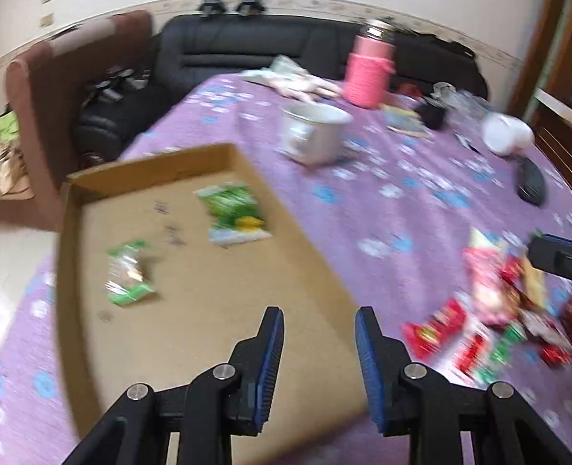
In the real scene, the surface at x=334, y=286 and the surface at x=359, y=124 are separated by 36.9 cm, point to point.
Subtracting the depth of the surface at x=359, y=124 from that of the surface at x=235, y=18 gives 72.5 cm.
The distance from the camera to the surface at x=168, y=176 is 31.6 cm.
Looking through the camera, the surface at x=526, y=358 is about 19.2 cm away.
